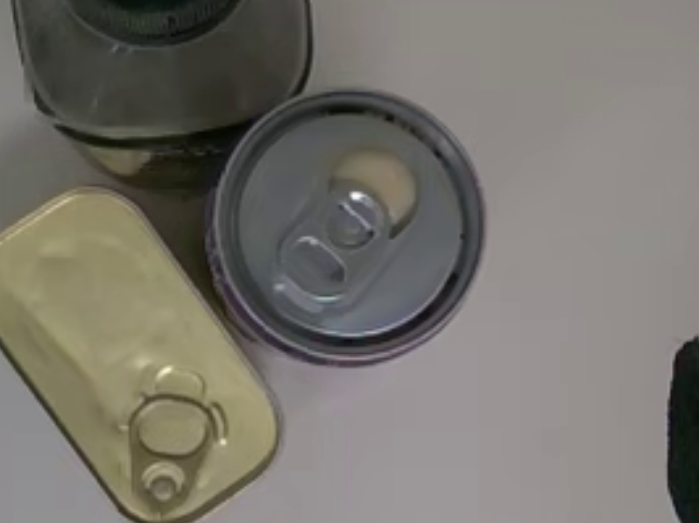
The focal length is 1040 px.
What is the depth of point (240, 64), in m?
0.221
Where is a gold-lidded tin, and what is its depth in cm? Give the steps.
Pixel: (85, 298)
Opposite edges: (27, 218), (227, 497)
Apparent size = sqrt((227 - 27)**2 + (497 - 218)**2) = 343 px
Physical size ~ 9.9 cm
Depth = focal length * physical size / apparent size = 1040 * 9.9 / 343 = 30.0 cm
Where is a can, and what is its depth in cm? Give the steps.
Pixel: (348, 206)
Opposite edges: (208, 227), (482, 227)
Apparent size = 482 - 208 = 274 px
Physical size ~ 5.5 cm
Depth = focal length * physical size / apparent size = 1040 * 5.5 / 274 = 20.9 cm
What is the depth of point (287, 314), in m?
0.204
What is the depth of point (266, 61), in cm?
22.5
